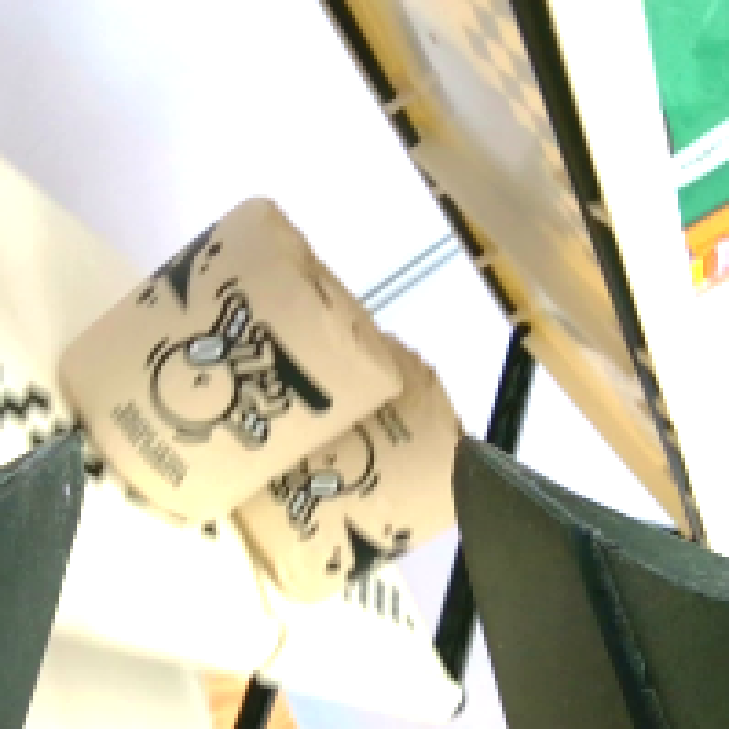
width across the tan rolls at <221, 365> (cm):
11.9
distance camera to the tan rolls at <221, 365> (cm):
25.3
